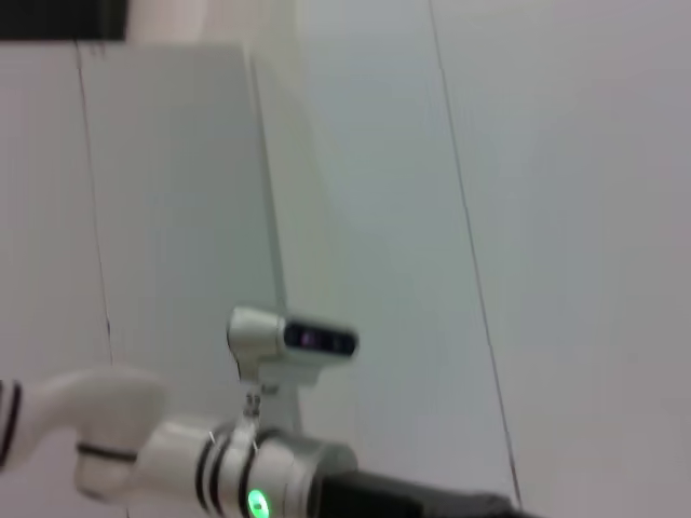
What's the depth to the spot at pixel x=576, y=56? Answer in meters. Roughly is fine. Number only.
0.6
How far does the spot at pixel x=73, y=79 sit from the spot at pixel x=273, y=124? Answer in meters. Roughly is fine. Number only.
0.4
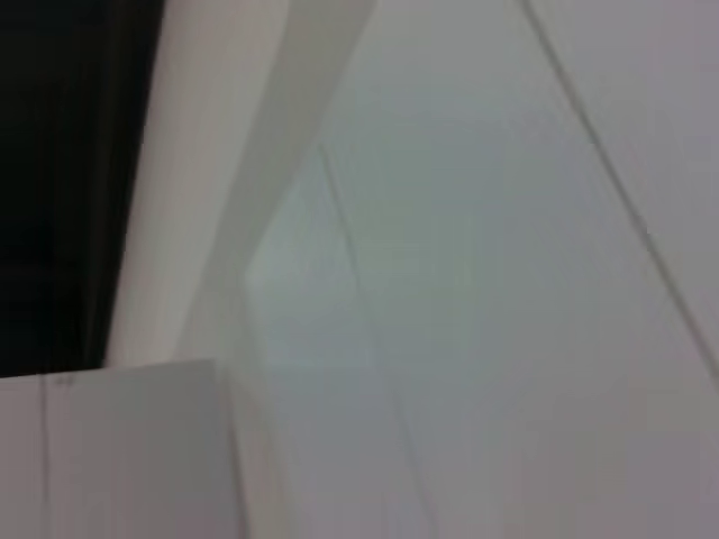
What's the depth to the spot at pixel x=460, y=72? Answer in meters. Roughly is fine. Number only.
0.6
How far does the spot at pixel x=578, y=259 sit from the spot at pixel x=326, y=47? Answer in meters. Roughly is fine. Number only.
0.5
